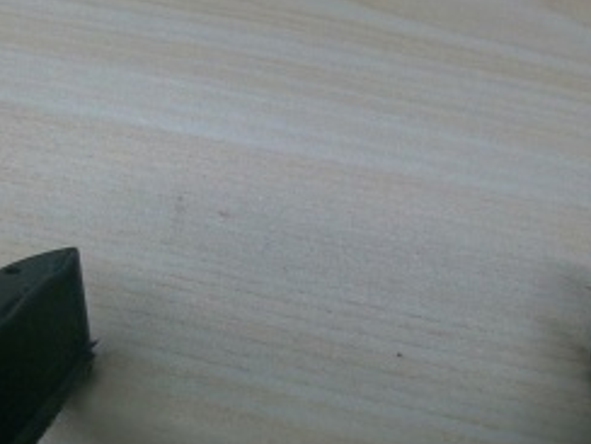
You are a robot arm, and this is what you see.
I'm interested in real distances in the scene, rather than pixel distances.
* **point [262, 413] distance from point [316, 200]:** 4.5 cm.
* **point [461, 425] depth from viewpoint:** 9.1 cm.
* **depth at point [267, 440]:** 9.0 cm.
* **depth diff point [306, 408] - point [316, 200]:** -2.0 cm.
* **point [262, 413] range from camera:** 9.2 cm.
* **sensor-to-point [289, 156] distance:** 11.8 cm.
